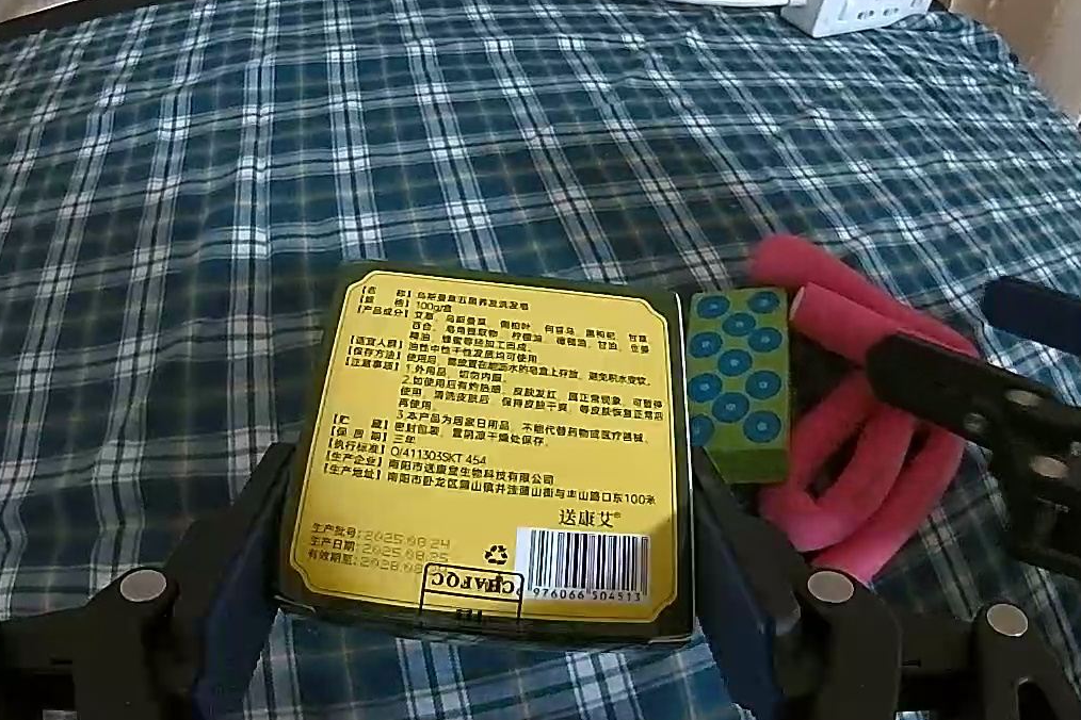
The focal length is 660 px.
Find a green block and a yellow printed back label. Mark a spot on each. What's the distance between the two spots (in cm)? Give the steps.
Green block: at (739, 331), depth: about 17.7 cm
Yellow printed back label: at (490, 465), depth: about 10.0 cm
Difference in the image plane: about 7.3 cm
Depth difference = 17.7 - 10.0 = 7.7 cm
Total distance = sqrt(difference in the image plane^2 + depth difference^2) = sqrt(7.3^2 + 7.7^2) = 10.6 cm
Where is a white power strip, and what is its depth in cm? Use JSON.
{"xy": [845, 0], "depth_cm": 35.3}
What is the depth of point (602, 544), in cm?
9.3
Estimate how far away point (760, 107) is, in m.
0.296
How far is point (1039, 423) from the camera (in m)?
0.097
